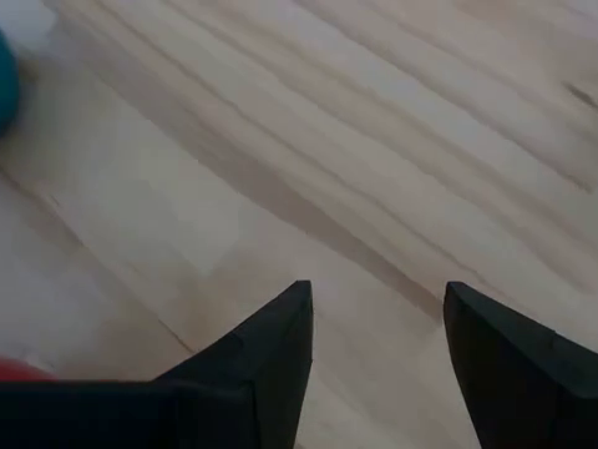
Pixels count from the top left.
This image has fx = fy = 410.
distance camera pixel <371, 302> Maybe 27.2 cm.
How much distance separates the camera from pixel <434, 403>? 25.1 cm from the camera.
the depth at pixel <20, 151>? Roughly 37.9 cm.
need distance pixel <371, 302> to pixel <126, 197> ~21.2 cm
